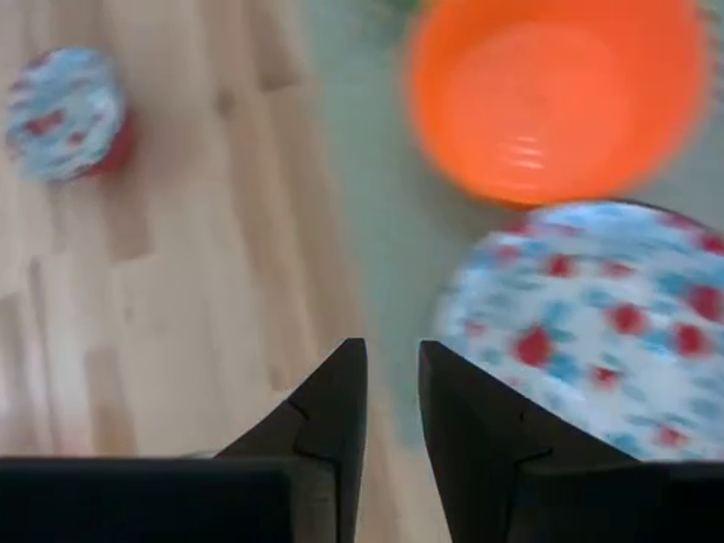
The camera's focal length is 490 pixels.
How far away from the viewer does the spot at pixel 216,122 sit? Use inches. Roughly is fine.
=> 18 in, roughly.
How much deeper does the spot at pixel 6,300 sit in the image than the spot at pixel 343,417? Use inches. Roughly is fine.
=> 15 in.
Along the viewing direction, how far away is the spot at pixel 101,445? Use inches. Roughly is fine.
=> Maybe 17 in.
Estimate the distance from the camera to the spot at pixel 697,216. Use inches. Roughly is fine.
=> I'd say 15 in.
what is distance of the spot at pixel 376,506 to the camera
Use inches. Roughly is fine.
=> That's 15 in.
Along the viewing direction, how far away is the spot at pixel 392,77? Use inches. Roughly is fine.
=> The camera is 17 in from the spot at pixel 392,77.
